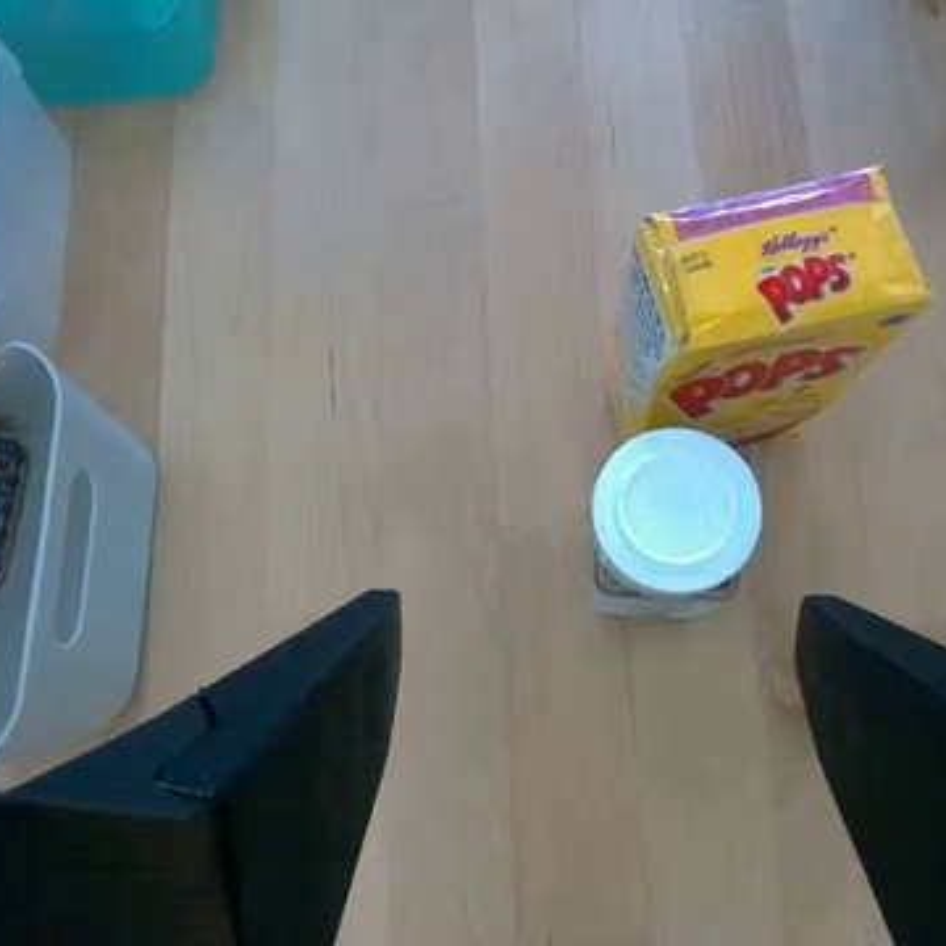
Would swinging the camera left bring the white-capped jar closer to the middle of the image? No.
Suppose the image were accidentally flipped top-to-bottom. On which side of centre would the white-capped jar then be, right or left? Right.
